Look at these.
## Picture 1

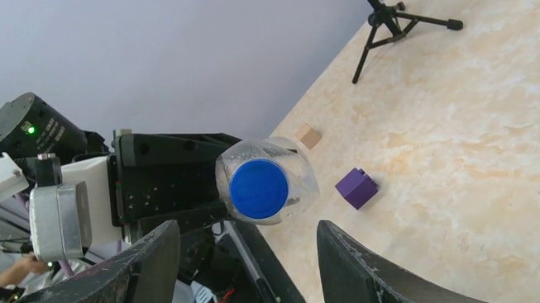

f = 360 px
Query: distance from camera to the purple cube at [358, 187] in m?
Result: 0.462 m
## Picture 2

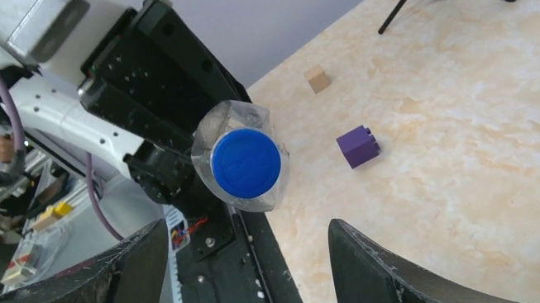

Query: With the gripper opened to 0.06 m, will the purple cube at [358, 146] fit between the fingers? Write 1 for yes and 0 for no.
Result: 1
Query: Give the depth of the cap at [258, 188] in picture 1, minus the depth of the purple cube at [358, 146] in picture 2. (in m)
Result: -0.261 m
